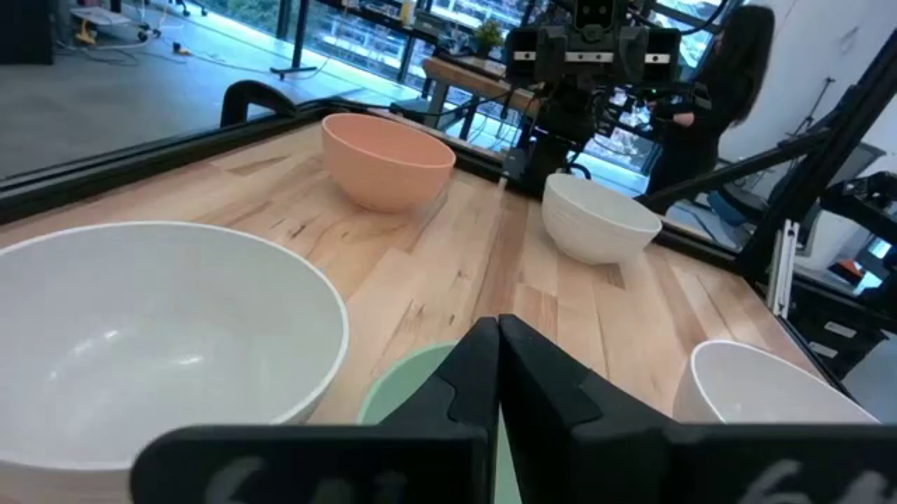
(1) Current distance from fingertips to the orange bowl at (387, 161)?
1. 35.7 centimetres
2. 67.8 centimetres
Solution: 1
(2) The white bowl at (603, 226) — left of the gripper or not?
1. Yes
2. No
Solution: 2
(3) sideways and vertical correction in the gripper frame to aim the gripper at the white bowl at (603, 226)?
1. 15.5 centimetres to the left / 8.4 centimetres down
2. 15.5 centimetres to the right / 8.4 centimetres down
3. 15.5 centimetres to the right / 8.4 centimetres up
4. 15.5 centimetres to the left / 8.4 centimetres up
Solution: 2
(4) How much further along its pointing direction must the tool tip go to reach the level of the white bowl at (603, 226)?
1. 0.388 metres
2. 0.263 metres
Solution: 1
